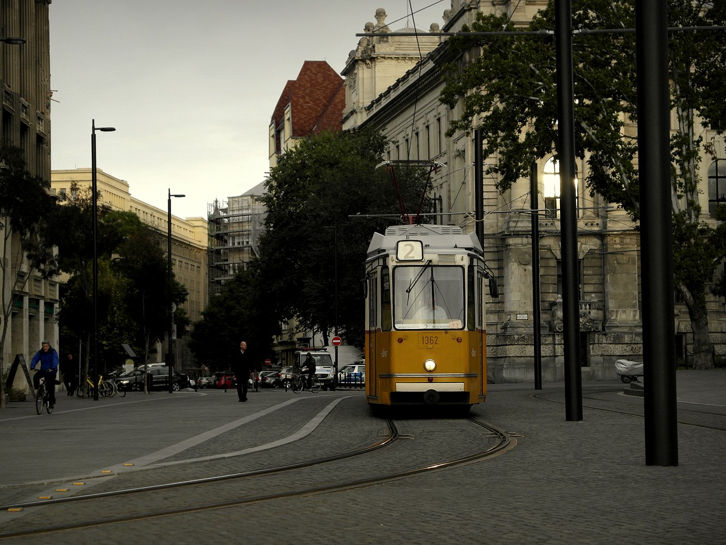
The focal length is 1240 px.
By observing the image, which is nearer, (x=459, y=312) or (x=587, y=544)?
(x=587, y=544)

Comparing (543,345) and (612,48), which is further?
(543,345)

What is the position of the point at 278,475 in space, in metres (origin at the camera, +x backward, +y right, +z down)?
(-12.24, -0.84, 2.00)

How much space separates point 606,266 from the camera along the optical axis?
6129 centimetres

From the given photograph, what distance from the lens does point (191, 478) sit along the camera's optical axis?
39.0 ft

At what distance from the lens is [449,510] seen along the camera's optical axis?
9.35m

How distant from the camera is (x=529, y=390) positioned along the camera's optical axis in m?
41.2

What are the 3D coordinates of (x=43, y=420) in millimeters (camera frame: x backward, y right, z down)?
(-25354, -6547, 3019)

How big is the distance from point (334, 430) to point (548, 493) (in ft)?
30.4

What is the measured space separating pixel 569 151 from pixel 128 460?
366 inches

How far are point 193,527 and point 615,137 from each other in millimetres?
32182

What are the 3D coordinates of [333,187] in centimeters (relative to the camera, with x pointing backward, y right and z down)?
(-6542, -155, -447)

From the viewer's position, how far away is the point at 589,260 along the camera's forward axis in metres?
61.4

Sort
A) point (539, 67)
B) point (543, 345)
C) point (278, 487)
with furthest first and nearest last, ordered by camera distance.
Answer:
1. point (543, 345)
2. point (539, 67)
3. point (278, 487)

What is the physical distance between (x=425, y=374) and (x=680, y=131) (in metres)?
22.6

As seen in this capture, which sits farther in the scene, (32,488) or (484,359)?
(484,359)

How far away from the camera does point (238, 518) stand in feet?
29.9

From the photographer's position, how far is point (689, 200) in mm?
41335

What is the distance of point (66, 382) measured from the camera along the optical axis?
49814 millimetres

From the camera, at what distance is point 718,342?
203 feet

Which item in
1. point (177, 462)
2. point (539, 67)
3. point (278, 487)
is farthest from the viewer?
point (539, 67)

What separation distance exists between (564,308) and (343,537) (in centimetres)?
1279

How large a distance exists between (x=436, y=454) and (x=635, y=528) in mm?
6182
